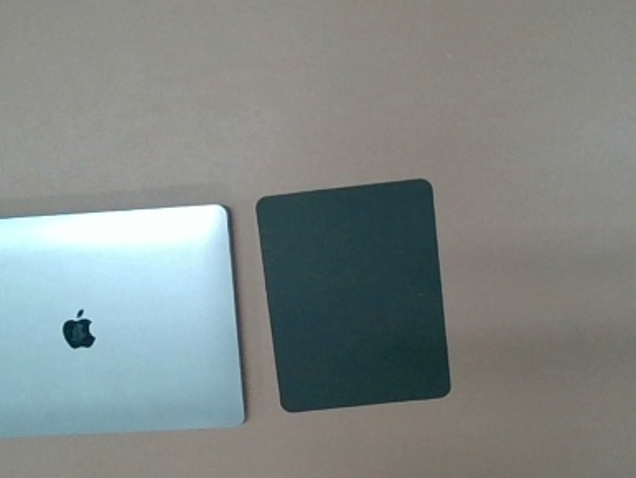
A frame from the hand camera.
In this image, the depth of the surface at (605, 309) is roughly 59.1 cm.
Measured from the camera, the surface at (440, 261) is 59.5 cm away.
The estimated depth of the surface at (577, 282) from the camera is 59.0 cm.
The image puts the surface at (585, 160) at a depth of 58.3 cm.
The scene depth at the surface at (597, 442) is 60.0 cm.
The z-distance from the camera to the surface at (254, 437) is 61.5 cm.
